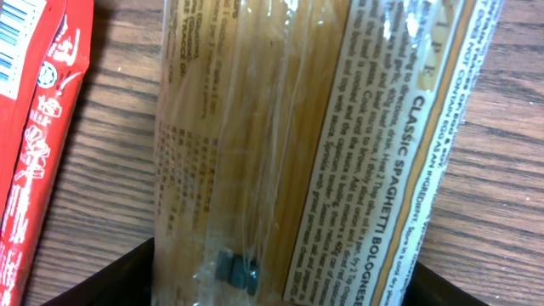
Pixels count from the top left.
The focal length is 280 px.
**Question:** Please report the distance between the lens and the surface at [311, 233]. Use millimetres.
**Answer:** Approximately 59 mm

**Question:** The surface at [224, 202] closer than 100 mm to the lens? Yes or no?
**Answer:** Yes

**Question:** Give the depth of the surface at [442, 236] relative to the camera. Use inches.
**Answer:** Approximately 3.7 in

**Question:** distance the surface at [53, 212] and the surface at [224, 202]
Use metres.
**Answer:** Approximately 0.087 m

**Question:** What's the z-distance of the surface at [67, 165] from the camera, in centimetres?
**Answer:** Approximately 10.2 cm

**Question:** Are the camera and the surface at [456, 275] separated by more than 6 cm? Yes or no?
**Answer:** Yes

